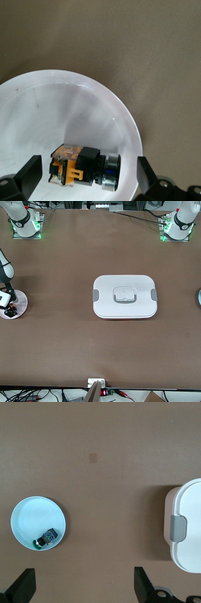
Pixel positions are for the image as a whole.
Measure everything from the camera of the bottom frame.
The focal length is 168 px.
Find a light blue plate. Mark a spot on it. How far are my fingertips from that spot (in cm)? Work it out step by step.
Where the fingertips would meet: pixel (85, 570), depth ≈ 16.4 cm
Light blue plate: pixel (28, 521), depth ≈ 57.0 cm
Ahead = object depth - fingertip depth = 57.0 - 16.4 = 40.6 cm
Right of the fingertips ≈ -22.2 cm
Down from the fingertips ≈ -1.7 cm
Distance = √(ahead² + right² + down²) = √(40.6² + (-22.2)² + (-1.7)²) = 46.3 cm
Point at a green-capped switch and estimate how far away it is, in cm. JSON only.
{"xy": [46, 538], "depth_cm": 54.3}
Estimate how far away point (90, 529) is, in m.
0.57
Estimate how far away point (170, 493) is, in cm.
49.0
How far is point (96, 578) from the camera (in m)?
0.59
